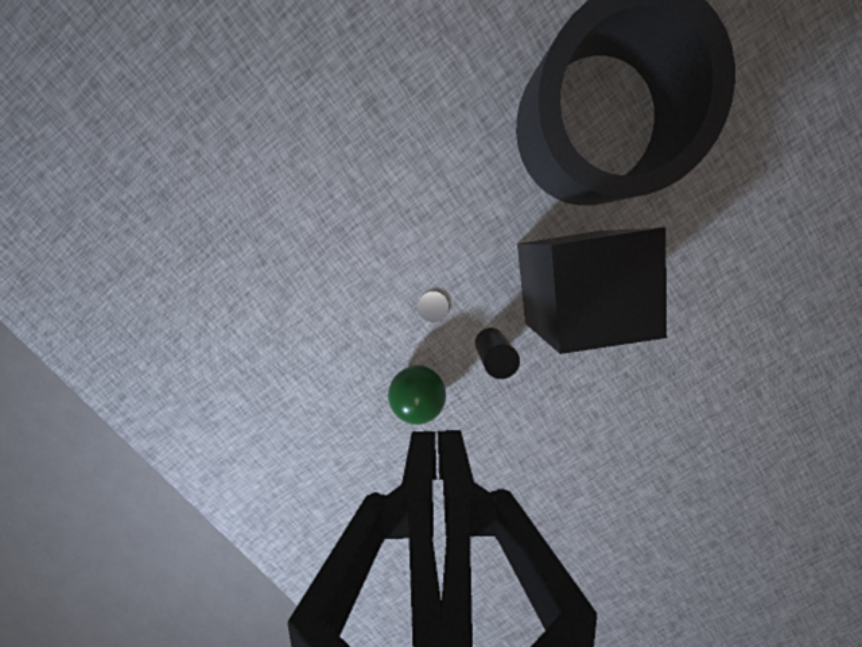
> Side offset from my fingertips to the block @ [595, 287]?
Roughly 3.1 inches right for the block @ [595, 287].
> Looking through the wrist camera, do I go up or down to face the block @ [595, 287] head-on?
The gripper should go up.
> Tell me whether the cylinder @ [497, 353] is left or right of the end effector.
Hmm, right.
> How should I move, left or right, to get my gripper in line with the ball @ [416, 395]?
Left, that's it.
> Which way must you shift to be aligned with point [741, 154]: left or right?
It's right for point [741, 154].
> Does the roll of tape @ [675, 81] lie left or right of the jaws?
From what I can see, right.
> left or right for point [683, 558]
I'm going with right.
